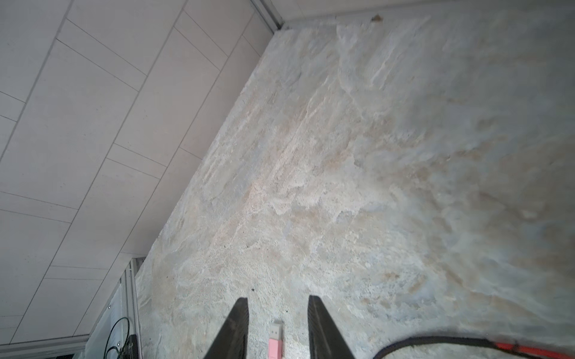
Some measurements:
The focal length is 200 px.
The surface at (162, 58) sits 44.0 centimeters from the camera.
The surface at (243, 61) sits 52.9 centimeters from the camera.
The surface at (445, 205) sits 18.3 centimeters from the camera.
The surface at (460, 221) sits 17.3 centimeters from the camera.
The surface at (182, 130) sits 52.3 centimeters from the camera.
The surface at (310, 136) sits 31.0 centimeters from the camera.
